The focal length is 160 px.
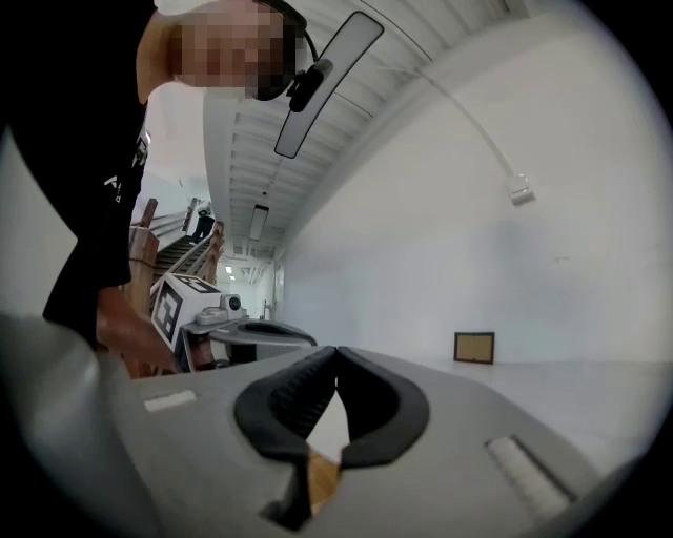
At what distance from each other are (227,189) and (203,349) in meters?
2.83

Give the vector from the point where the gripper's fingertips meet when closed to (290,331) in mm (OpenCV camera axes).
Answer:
(-46, 21, 63)

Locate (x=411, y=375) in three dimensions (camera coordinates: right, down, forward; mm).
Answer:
(35, 51, 61)

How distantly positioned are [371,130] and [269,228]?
3183 millimetres

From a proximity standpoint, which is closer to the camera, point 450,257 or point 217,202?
point 450,257

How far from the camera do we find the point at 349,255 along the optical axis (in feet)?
4.27

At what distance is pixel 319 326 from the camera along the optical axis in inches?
63.56

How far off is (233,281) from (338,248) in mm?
4479

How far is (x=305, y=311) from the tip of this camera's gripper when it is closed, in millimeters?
2002

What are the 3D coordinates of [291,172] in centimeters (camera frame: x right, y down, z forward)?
(-66.8, -138.4, 206.3)

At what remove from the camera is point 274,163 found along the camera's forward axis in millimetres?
1864

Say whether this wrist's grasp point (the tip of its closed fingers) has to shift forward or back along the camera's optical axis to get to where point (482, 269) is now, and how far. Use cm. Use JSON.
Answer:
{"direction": "forward", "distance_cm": 38.6}

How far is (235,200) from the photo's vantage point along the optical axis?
2.53m

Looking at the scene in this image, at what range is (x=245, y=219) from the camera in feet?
10.48

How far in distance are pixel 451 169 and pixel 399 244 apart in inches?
19.49

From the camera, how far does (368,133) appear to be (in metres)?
1.28

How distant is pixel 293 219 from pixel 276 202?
55.1cm

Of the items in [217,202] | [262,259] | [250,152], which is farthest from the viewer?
[262,259]

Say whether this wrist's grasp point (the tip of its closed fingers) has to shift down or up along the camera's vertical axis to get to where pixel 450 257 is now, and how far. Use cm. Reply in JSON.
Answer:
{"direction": "up", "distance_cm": 9.4}

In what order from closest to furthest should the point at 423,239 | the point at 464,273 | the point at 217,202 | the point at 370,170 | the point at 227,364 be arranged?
the point at 227,364
the point at 464,273
the point at 423,239
the point at 370,170
the point at 217,202

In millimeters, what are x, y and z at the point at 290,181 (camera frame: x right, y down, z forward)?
(-728, -1342, 2229)

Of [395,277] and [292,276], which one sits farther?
[292,276]

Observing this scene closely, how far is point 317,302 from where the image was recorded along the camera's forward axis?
1.73 m

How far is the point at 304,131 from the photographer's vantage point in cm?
109.1

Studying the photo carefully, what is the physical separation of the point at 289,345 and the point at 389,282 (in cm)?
84.9

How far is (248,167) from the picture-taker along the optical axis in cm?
186.3
